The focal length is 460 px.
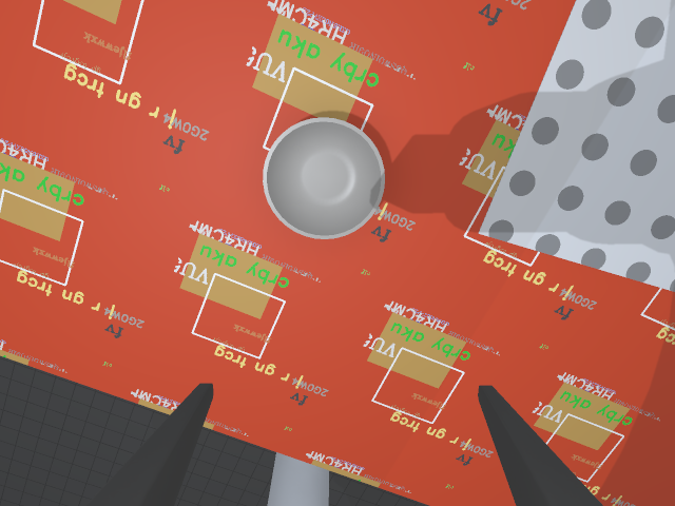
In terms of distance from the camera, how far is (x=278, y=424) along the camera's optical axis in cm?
44.7

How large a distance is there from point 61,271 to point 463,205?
0.347m

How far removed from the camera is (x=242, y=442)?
119.6 cm

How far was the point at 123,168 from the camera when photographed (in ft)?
1.197

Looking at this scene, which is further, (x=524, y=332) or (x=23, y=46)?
(x=524, y=332)

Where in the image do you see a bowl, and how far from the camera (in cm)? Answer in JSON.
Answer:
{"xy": [324, 178], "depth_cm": 36.4}

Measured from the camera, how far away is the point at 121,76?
342mm

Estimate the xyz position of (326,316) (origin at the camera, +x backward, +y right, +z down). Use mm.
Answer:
(-408, -10, 57)

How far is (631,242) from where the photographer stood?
0.385 m

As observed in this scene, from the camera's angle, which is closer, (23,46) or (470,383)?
(23,46)

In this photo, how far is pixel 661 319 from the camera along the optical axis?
0.410 metres

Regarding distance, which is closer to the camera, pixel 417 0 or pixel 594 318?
pixel 417 0

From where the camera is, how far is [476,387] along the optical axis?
1.420ft

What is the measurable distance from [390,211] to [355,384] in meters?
0.170

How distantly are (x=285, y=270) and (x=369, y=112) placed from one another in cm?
14.8

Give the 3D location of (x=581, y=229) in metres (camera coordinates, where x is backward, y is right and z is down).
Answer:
(-0.381, 0.204, -0.020)

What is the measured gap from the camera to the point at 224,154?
1.185 feet

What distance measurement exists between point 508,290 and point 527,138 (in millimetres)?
130
